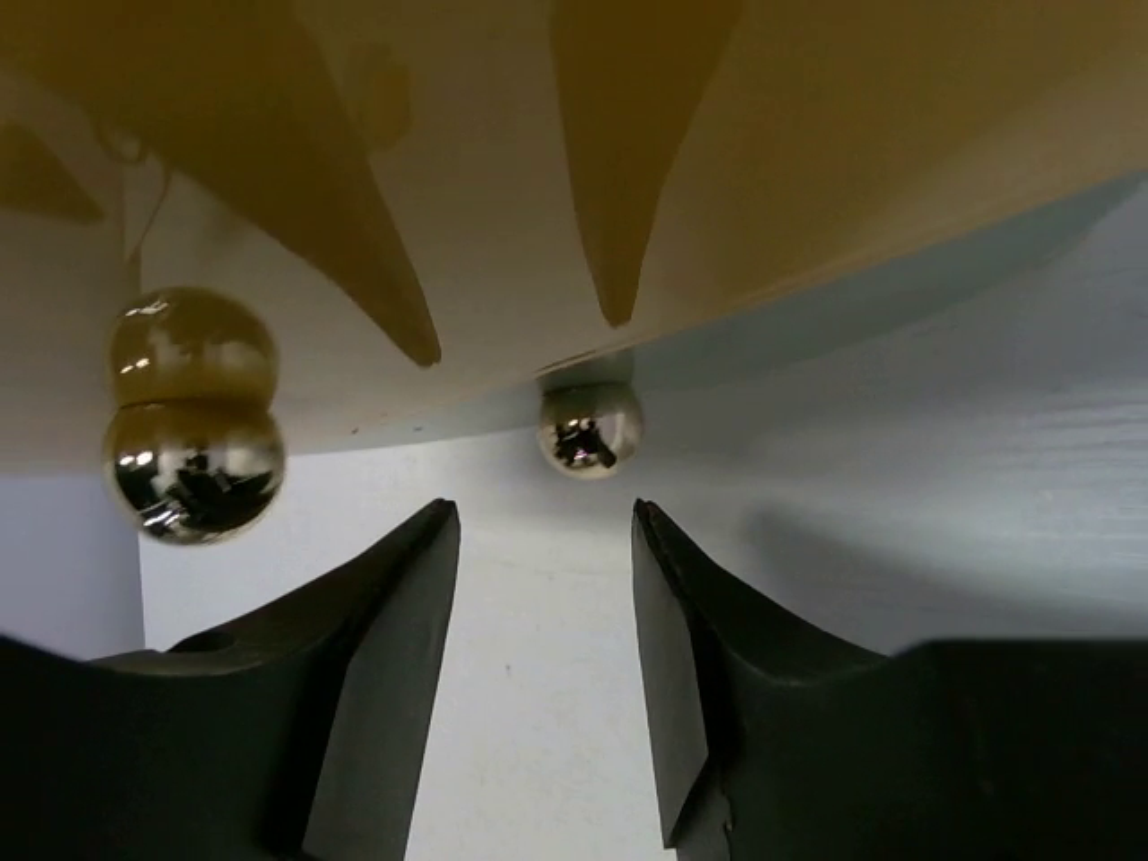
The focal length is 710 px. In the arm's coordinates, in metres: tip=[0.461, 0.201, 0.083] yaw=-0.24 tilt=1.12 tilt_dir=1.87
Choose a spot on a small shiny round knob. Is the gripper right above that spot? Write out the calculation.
Small shiny round knob: at (589, 431)
Where the gripper would land: (727, 501)
Offset right in the image ≈ 0.009 m (as if seen from straight overhead; perspective puts the point's pixel left of the landing spot)
Offset up in the image ≈ 0.020 m
Image right, in the arm's axes = (cos(yaw), sin(yaw)) = (cos(-0.24), sin(-0.24)) = (0.971, -0.238)
Image up, in the arm's axes = (-sin(yaw), cos(yaw)) = (0.238, 0.971)
Move = offset right × image right + offset up × image up = 0.009 × (0.971, -0.238) + 0.020 × (0.238, 0.971) = (0.013, 0.017) m
Target = tip + move = (0.461, 0.201) + (0.013, 0.017) = (0.474, 0.218) m
Distance to move = √(0.013² + 0.017²) = 0.021 m
Lined up (within 0.02 m)? 0.021 ≥ 0.02, so no
